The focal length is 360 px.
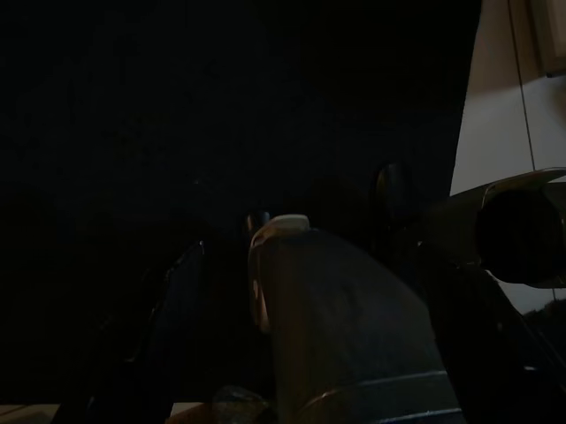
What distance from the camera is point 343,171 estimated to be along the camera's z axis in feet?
1.986

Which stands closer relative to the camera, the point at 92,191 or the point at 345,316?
the point at 345,316

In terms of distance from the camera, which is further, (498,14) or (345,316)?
(498,14)

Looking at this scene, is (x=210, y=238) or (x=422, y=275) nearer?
(x=422, y=275)

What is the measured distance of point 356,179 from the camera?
612 millimetres

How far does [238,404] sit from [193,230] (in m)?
0.291

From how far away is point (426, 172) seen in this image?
0.650 metres

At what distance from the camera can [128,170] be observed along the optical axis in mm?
536

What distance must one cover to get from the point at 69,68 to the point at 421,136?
58.3 cm

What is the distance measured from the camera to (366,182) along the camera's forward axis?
24.28 inches

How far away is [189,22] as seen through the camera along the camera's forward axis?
1.787 feet

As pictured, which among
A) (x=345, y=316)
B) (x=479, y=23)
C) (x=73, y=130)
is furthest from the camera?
(x=479, y=23)

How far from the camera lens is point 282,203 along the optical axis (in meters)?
0.586

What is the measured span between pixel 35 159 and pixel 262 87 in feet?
1.157

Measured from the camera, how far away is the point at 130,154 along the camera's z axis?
535mm

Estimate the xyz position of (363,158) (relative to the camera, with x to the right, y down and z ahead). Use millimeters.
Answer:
(131, -87, 613)

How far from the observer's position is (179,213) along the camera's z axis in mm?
555

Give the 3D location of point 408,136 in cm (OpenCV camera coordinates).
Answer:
(21.7, -13.0, 63.8)

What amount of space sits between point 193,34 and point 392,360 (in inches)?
22.33

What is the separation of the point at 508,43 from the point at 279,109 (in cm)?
48.8

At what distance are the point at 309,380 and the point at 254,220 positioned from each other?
437 millimetres

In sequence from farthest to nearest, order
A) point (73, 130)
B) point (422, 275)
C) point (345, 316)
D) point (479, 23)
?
1. point (479, 23)
2. point (73, 130)
3. point (345, 316)
4. point (422, 275)

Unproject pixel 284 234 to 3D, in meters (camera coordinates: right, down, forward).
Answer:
(-0.003, 0.023, 0.324)
